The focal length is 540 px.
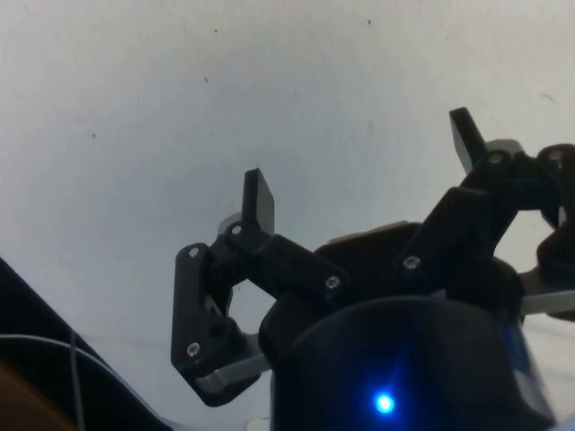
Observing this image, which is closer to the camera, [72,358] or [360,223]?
[360,223]

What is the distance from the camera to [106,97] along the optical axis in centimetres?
43.1

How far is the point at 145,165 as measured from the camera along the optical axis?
47.7cm

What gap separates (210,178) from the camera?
1.587 feet

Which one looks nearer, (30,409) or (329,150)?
(329,150)

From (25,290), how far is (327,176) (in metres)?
0.38

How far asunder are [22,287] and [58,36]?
0.33 meters

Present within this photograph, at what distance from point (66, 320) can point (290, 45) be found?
0.45 m

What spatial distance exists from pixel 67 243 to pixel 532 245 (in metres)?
0.46

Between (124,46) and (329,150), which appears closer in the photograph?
(124,46)

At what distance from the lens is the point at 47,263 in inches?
22.94

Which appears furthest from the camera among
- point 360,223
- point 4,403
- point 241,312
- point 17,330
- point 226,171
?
point 4,403

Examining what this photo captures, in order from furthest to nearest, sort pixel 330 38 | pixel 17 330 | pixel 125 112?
1. pixel 17 330
2. pixel 125 112
3. pixel 330 38

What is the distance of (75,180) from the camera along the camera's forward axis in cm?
49.5

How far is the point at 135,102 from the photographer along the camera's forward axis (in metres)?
0.43

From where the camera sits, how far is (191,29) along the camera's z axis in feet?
1.27

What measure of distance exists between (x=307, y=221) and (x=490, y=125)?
180mm

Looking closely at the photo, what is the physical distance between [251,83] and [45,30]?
150mm

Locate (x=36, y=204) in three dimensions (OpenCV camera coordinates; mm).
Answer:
(-238, -20, 520)

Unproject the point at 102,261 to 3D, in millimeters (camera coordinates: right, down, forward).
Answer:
(-195, 38, 574)

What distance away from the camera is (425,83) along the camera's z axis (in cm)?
40.8

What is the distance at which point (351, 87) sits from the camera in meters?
0.41

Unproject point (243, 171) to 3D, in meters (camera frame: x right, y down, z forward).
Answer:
(-0.040, -0.047, 0.477)
